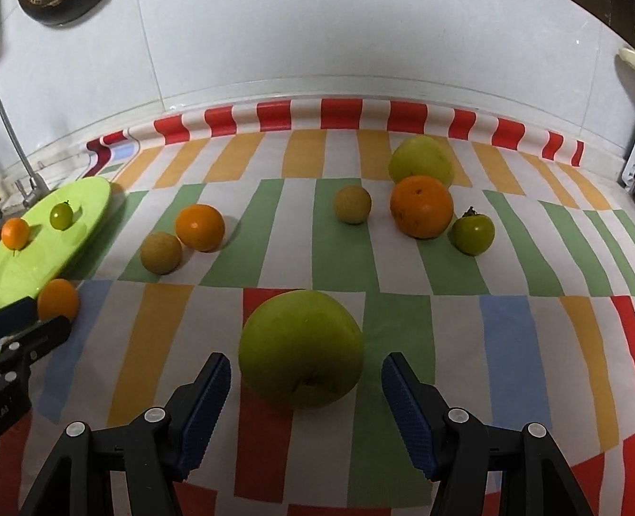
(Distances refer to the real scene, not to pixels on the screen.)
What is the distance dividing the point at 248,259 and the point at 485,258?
15.6cm

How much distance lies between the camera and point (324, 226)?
198mm

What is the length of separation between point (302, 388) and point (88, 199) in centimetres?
29.7

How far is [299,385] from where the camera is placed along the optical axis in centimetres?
9.5

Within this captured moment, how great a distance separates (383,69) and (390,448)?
34.2 centimetres

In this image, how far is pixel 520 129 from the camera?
270 millimetres

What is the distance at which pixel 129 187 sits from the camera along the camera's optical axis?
0.861 feet

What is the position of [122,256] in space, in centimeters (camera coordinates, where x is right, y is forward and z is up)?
(-14.9, 18.9, 0.4)

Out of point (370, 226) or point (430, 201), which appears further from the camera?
point (370, 226)

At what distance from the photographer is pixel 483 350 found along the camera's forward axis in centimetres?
13.0

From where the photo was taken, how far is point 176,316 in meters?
0.15

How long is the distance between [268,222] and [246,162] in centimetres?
9.9

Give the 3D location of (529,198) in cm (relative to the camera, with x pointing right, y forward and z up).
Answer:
(20.4, 22.4, 6.1)

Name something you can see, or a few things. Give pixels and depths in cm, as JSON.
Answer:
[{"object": "orange", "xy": [200, 227], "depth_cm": 17.3}, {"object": "green persimmon", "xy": [473, 233], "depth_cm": 16.3}, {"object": "large green apple", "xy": [302, 348], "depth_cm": 9.3}, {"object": "tan fruit", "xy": [161, 252], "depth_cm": 16.4}, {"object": "yellow-green apple", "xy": [421, 161], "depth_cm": 18.9}]

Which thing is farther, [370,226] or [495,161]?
[495,161]

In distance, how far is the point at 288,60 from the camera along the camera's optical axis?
0.27 metres

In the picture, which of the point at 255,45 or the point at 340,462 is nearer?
the point at 340,462

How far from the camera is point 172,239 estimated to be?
17.0 cm
